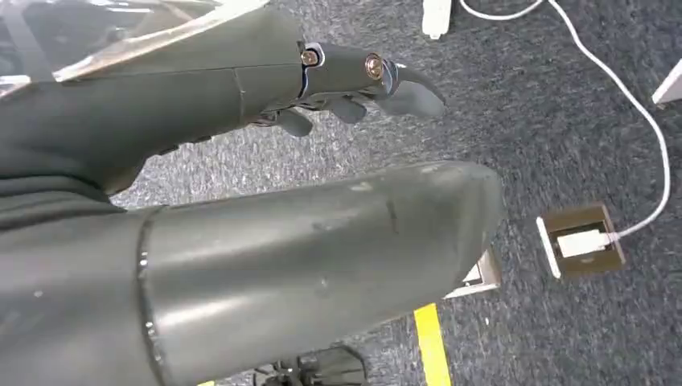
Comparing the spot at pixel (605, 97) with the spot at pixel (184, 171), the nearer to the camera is the spot at pixel (605, 97).
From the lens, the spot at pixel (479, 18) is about 74.6 cm away.
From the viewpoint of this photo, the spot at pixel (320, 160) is 78.3 cm away.
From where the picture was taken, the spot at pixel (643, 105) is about 64.2 cm away.
